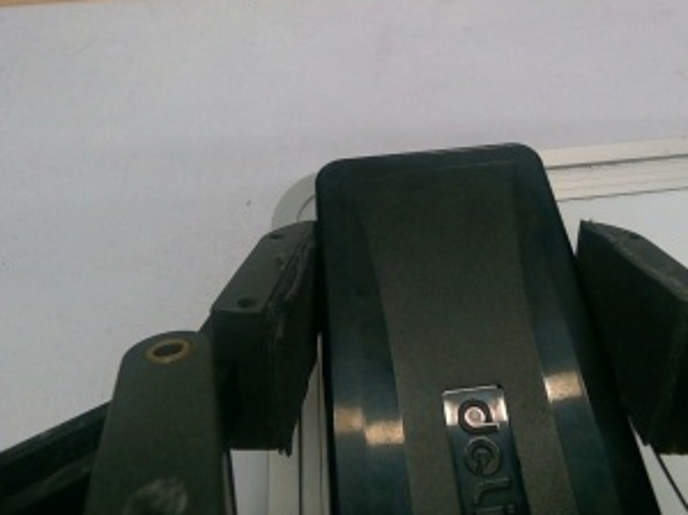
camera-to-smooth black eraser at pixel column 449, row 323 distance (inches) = 3.1
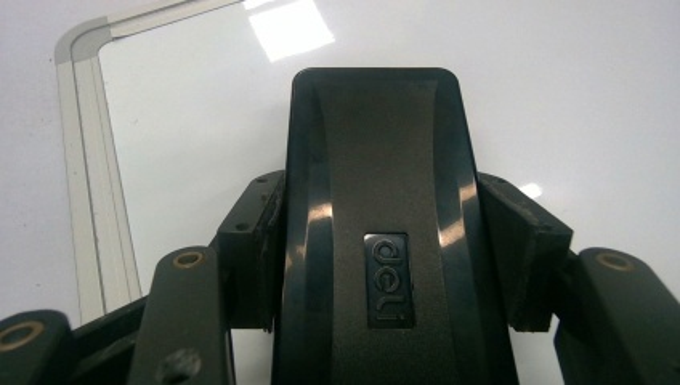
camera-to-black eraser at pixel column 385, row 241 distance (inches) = 3.1
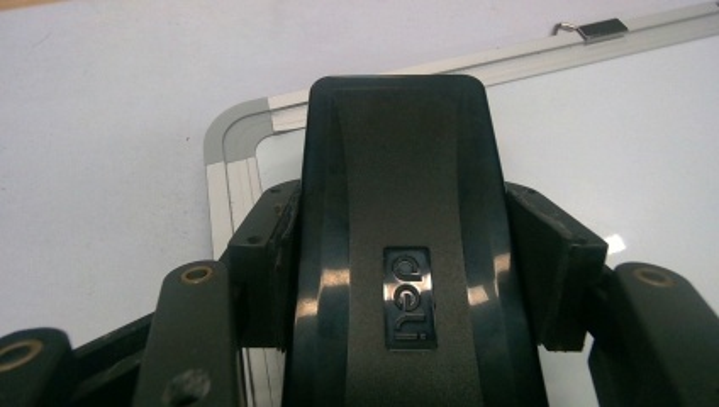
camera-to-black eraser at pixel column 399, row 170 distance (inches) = 3.5
